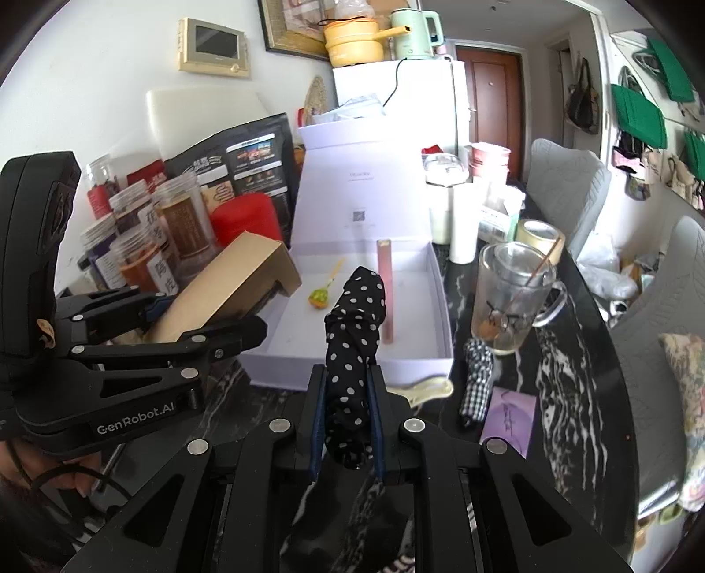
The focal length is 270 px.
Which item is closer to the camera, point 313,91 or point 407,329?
point 407,329

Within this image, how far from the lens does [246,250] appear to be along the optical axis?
0.509 feet

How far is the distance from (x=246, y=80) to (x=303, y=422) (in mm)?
814

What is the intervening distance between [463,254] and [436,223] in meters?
0.075

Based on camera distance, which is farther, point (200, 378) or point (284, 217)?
point (284, 217)

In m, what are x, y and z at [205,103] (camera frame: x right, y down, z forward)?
(-0.313, -0.436, 0.420)

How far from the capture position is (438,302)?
12.56 inches

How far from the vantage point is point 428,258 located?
39.7cm

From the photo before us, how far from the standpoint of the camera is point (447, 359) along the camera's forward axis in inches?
8.90

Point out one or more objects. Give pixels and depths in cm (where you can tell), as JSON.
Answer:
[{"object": "purple card", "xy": [507, 419], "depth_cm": 20.7}, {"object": "pink tube", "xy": [386, 291]}, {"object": "white box", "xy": [287, 370], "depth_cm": 27.0}, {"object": "gold box", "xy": [238, 282], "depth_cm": 13.9}, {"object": "glass mug", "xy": [511, 300]}, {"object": "black marble table", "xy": [573, 397]}]

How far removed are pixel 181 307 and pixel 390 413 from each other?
133mm

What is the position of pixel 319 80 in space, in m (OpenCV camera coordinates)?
(-0.076, -0.622, 0.580)

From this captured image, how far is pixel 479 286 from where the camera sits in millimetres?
263

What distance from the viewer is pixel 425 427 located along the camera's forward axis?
0.073 metres

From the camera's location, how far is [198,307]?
0.449 ft

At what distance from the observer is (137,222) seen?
0.852 ft

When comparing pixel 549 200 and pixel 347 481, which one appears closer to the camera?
pixel 347 481

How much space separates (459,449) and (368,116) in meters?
0.684
